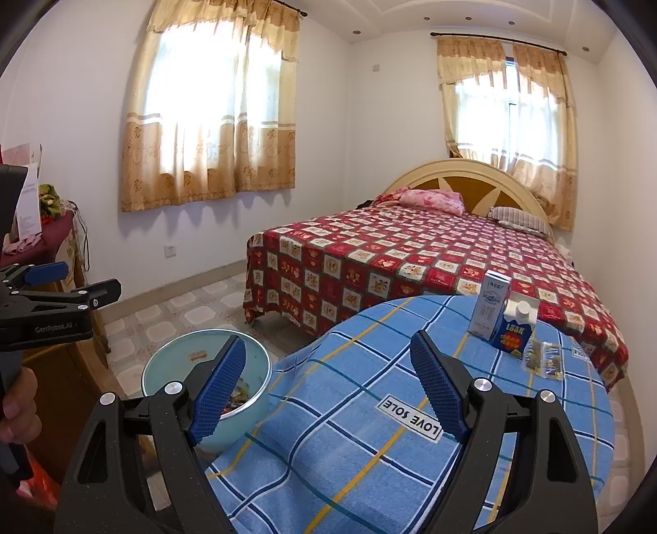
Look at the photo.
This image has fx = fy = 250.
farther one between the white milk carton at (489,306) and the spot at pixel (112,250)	the spot at pixel (112,250)
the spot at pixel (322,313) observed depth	1.07 m
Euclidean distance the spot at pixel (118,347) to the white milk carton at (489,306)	1.74 m
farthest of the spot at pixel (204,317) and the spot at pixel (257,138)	the spot at pixel (257,138)
